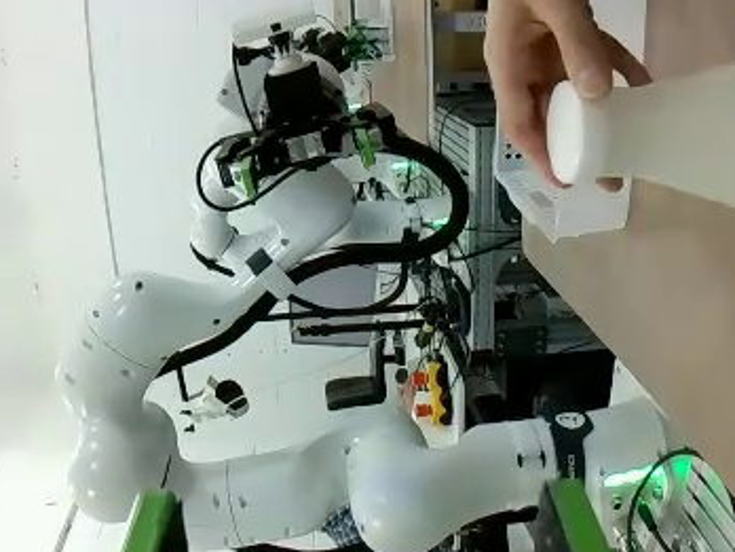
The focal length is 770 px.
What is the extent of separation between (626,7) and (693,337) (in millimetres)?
279

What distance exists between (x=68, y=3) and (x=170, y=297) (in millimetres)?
3827

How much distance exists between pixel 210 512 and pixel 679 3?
74.0 centimetres

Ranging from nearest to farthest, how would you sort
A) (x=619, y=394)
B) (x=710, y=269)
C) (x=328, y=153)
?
(x=710, y=269)
(x=328, y=153)
(x=619, y=394)

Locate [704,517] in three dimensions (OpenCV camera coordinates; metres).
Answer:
(0.387, 0.269, 0.787)

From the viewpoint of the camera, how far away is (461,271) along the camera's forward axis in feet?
6.562

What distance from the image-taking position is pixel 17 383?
4.505 meters

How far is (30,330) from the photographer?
4.462 m

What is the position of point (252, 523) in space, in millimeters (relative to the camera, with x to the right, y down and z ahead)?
(-138, 298, 885)

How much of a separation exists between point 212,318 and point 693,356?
1.688 feet

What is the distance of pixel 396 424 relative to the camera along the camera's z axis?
93.6 centimetres

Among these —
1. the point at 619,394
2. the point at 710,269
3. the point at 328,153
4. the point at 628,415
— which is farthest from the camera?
the point at 619,394

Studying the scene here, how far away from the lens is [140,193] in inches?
177.44

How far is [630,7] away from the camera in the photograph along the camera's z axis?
0.601m

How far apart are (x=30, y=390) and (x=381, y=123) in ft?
14.855

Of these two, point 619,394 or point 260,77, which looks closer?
point 260,77

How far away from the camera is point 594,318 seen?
786 mm

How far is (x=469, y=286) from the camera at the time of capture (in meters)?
2.001

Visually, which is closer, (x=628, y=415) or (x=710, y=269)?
(x=710, y=269)

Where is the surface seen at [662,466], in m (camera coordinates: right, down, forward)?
(0.355, 0.223, 0.854)

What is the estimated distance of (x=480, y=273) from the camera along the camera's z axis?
1970 millimetres

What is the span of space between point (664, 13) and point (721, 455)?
0.351 metres
